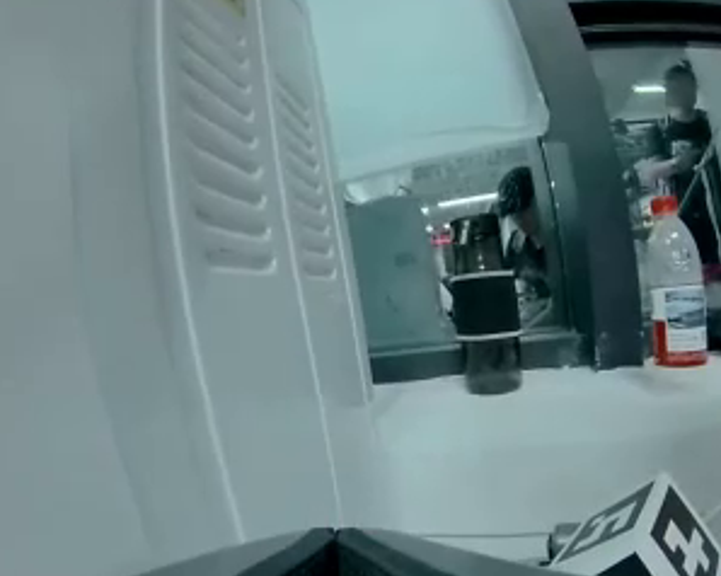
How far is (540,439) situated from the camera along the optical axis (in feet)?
1.149

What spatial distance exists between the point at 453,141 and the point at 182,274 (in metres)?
0.660

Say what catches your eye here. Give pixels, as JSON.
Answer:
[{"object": "water dispenser", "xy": [61, 267]}]

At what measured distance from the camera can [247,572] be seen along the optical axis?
6.7 cm

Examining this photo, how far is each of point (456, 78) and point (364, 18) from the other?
24.3 centimetres

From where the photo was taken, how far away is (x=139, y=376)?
0.098 metres

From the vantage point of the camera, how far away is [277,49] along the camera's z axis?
0.202 meters

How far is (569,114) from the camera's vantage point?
0.530m

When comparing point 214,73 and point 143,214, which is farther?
point 214,73

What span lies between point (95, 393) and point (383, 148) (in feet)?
2.273

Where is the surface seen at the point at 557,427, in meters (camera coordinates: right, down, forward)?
(0.222, 0.147, 0.362)

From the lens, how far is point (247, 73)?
0.532ft

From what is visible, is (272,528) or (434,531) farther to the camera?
(434,531)

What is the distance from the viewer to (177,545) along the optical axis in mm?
90

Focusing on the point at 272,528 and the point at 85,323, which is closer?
the point at 85,323

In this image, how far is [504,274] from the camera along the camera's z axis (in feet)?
1.568

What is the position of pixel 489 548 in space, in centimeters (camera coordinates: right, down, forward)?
(13.5, 25.1, 29.6)

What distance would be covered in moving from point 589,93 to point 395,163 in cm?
35.1
